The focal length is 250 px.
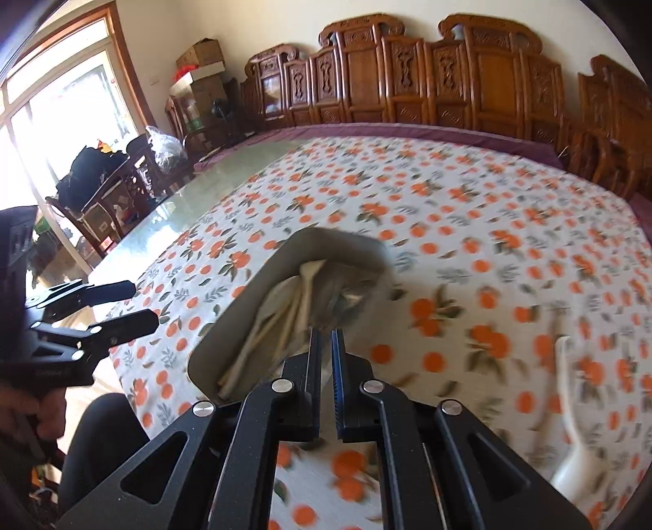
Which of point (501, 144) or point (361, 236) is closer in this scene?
point (361, 236)

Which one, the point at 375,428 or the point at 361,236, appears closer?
the point at 375,428

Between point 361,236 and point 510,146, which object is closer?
point 361,236

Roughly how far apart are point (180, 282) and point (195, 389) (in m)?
0.204

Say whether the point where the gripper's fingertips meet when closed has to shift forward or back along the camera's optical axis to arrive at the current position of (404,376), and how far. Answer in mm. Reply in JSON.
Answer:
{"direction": "forward", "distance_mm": 69}

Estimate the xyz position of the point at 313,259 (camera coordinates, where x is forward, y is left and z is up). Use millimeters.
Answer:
(307, 13, 19)

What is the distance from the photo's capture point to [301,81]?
1.241m

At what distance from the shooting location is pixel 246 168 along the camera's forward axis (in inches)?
26.87

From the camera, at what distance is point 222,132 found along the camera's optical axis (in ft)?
5.022

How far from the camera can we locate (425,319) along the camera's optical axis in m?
0.232

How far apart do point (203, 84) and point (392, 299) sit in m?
2.083

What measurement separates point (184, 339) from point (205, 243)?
8.23 inches

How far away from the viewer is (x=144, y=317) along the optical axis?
139 millimetres

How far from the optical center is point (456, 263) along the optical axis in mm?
268

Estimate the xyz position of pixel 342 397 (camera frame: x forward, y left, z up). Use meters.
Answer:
(0.077, -0.006, -0.041)

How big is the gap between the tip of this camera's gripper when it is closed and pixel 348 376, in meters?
0.043

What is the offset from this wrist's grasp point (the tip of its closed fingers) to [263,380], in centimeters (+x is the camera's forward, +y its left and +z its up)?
(9.3, 6.0, -6.4)

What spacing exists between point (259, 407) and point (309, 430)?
0.017 metres

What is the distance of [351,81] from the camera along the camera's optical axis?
1089mm

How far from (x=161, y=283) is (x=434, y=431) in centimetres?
45.5

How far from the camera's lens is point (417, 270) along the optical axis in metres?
0.276

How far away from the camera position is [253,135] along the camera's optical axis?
158.0 centimetres

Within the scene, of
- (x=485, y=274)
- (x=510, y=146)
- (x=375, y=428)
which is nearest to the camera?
(x=375, y=428)

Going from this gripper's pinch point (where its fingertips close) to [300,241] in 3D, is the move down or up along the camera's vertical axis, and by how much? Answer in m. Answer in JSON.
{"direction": "up", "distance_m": 0.076}

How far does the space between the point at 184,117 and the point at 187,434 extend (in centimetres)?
215.2

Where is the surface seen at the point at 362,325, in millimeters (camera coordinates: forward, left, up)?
(243, -38, -50)

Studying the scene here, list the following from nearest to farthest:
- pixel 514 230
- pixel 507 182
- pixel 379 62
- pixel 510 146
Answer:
1. pixel 514 230
2. pixel 507 182
3. pixel 510 146
4. pixel 379 62
